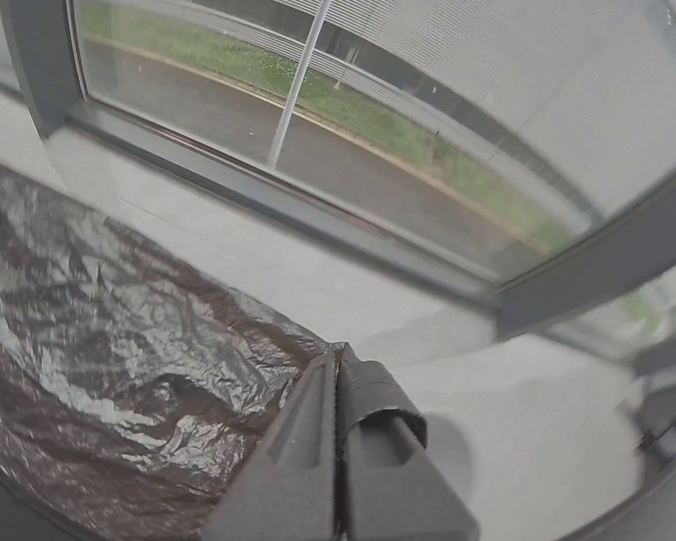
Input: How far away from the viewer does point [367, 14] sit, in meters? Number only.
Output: 0.305
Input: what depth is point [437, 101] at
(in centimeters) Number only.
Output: 39.7
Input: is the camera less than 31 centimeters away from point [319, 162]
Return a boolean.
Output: false
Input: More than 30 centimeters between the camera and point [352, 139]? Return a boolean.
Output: true
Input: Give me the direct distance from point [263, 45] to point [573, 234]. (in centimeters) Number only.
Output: 83.6
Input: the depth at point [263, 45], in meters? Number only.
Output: 0.362
